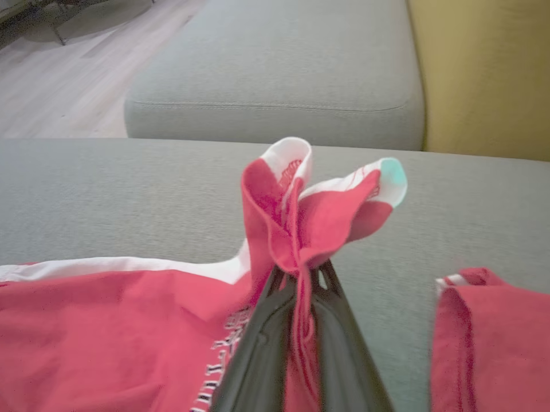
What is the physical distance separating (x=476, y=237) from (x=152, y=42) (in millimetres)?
2406

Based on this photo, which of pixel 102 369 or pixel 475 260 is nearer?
pixel 102 369

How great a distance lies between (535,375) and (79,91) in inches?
85.54

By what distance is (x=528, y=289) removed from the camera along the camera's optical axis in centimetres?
18.8

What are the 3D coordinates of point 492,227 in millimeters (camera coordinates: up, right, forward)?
(-18, 192, 231)

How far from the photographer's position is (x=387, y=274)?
0.709 ft

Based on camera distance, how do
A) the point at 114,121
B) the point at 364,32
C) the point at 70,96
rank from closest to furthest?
the point at 364,32 → the point at 114,121 → the point at 70,96

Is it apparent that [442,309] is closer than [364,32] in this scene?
Yes

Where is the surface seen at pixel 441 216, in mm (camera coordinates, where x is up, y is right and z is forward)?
(-9, 154, 249)

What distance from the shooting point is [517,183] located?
26.9cm

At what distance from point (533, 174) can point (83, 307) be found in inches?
17.14

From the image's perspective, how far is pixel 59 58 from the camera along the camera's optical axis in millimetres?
2241

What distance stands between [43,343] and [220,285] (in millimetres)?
128

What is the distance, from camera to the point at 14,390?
6.89 inches

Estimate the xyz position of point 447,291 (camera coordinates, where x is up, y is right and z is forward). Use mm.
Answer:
(-63, 128, 194)

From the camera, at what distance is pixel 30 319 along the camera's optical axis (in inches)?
8.15

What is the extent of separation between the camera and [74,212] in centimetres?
31.4

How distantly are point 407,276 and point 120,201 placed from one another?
0.293m

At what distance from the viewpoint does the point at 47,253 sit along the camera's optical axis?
0.278m

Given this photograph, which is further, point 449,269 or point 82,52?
point 82,52

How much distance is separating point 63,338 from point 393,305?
23.7 cm

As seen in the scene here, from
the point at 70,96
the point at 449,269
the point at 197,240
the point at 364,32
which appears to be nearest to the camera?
the point at 449,269

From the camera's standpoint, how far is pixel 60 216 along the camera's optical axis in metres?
0.313
